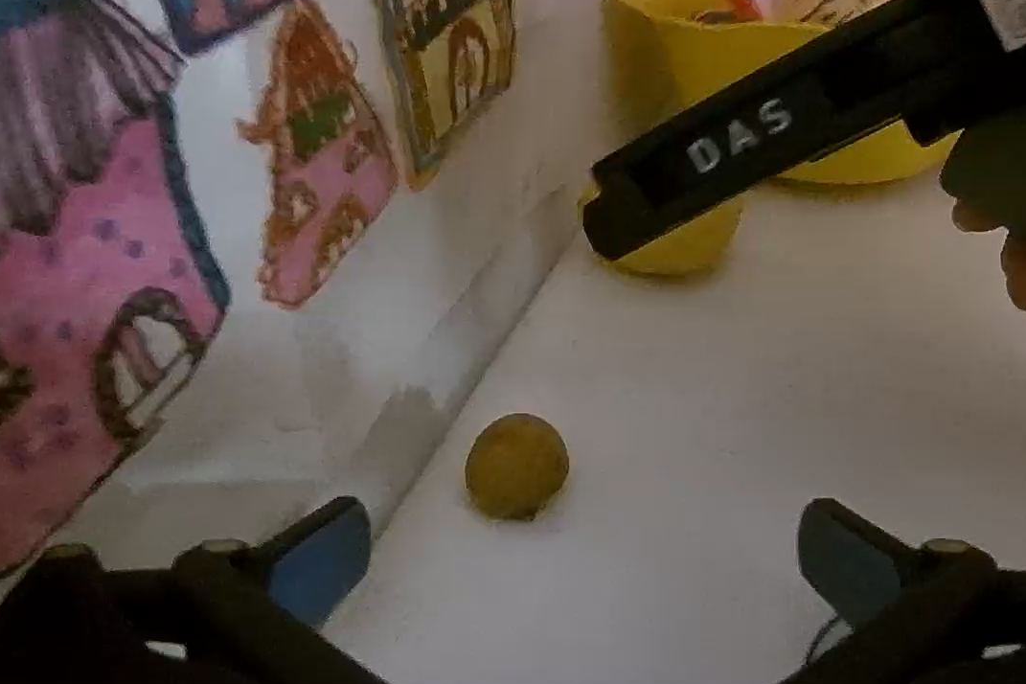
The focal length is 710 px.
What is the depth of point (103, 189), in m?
0.085
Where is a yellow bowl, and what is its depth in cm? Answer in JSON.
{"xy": [675, 59], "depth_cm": 31.6}
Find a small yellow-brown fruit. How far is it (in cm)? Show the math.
Position in the image: (516, 466)
Edges: (477, 508), (552, 426)
Span in pixels = √((552 - 477)² + (508 - 426)²) = 111 px
True span ≈ 3.1 cm
Depth = focal length × true span / span in pixels = 710 × 3.1 / 111 = 19.8 cm
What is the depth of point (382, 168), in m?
0.154
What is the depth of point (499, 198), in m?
0.232
